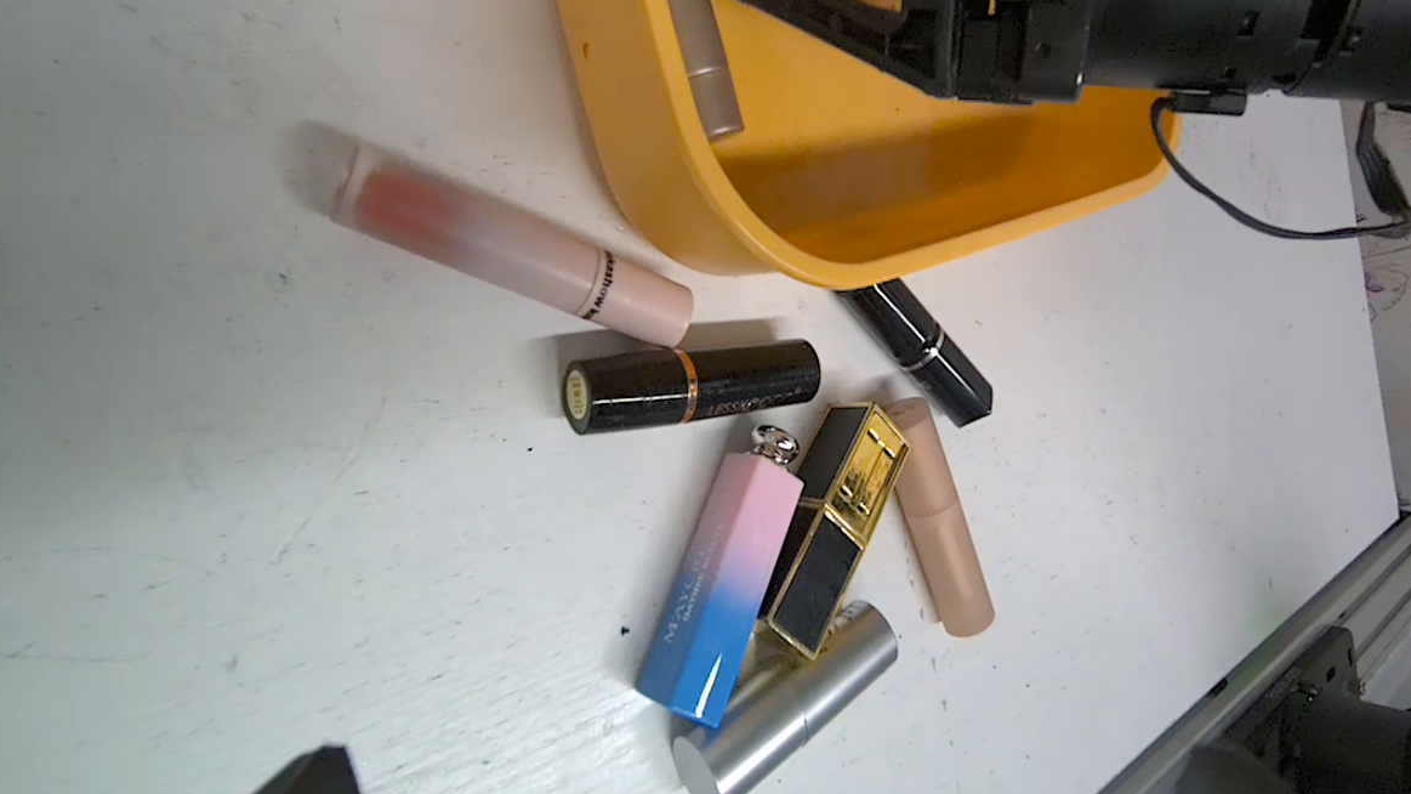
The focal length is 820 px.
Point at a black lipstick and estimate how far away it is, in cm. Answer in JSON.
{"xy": [690, 385], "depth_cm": 22.8}
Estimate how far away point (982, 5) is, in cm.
18.8
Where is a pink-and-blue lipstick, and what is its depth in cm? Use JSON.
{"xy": [721, 582], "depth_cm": 22.8}
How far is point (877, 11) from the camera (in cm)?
20.4
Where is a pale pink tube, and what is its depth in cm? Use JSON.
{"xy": [515, 236], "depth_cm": 20.3}
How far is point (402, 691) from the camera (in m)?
0.193
